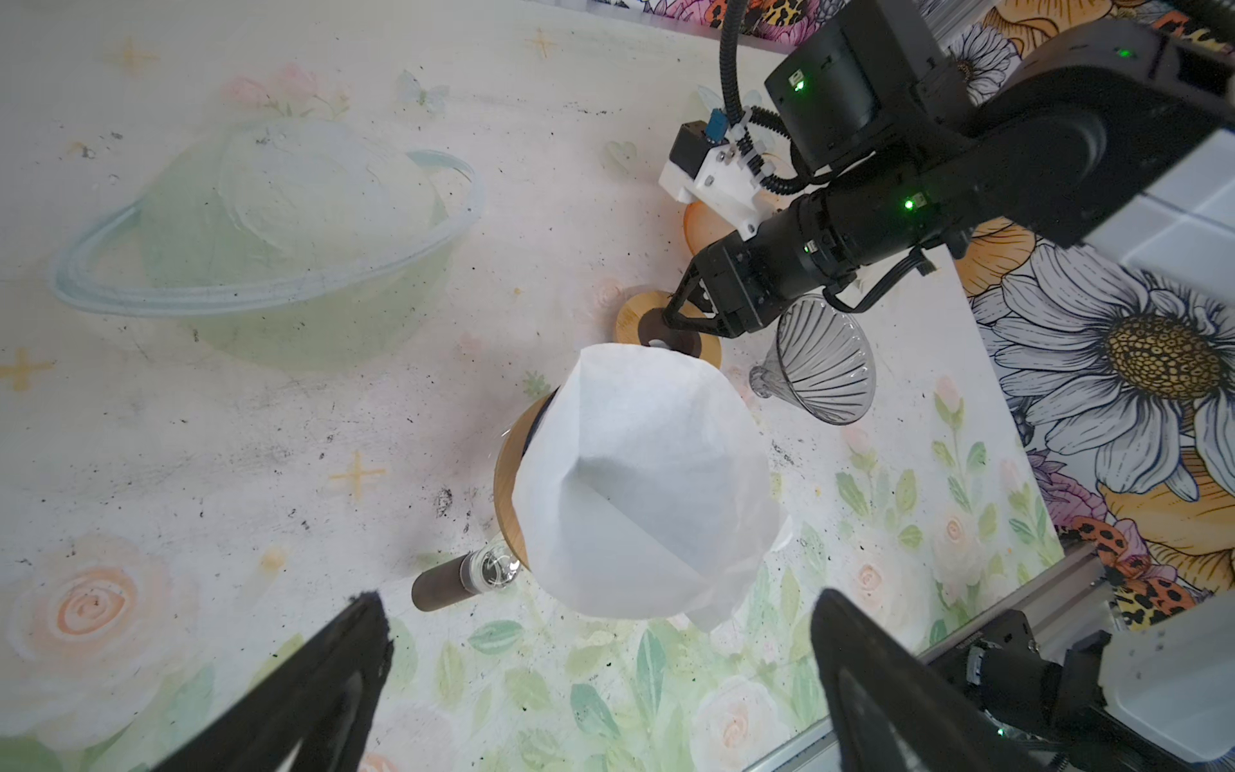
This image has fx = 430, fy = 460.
For grasp planning: is the width of the white coffee filter more than 5.8 centimetres?
=> yes
Compared to the brown handle, is the white coffee filter more to the left or to the right in this photo?
=> right
